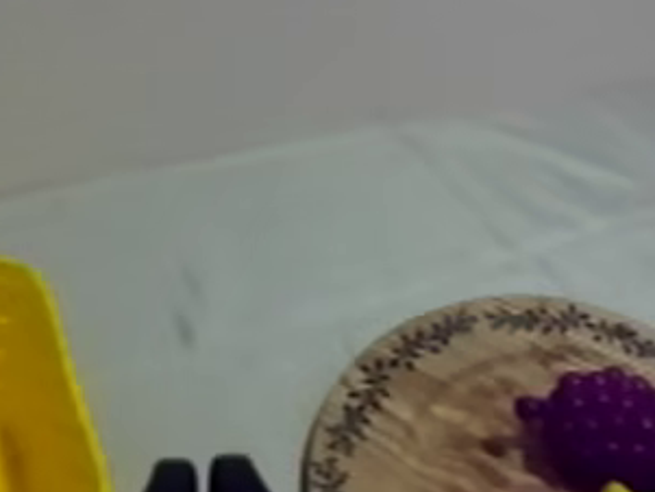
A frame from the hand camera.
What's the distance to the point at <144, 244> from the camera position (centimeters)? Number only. 63.2
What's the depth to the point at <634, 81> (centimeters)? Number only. 93.5
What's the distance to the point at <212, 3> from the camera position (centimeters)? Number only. 65.8
